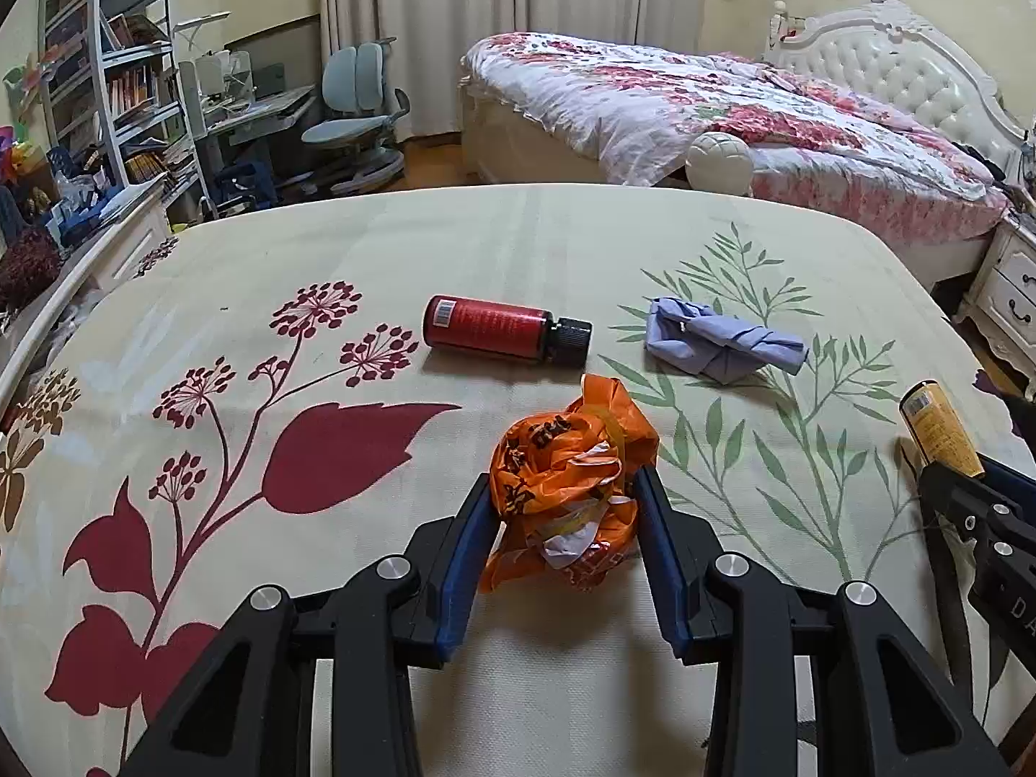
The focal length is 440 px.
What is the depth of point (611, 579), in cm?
12.6
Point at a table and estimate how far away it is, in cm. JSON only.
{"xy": [559, 236], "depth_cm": 27.7}
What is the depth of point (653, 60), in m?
1.652
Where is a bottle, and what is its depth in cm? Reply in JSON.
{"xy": [938, 427], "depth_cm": 13.1}
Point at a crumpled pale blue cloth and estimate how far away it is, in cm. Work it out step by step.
Location: (717, 343)
Opposite edges: (712, 379), (732, 317)
Apparent span = sqrt((732 - 712)^2 + (379 - 317)^2) = 65 px
Real span: about 2.9 cm
Distance = focal length * real span / apparent span = 440 * 2.9 / 65 = 19.6 cm
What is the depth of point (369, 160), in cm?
201.2
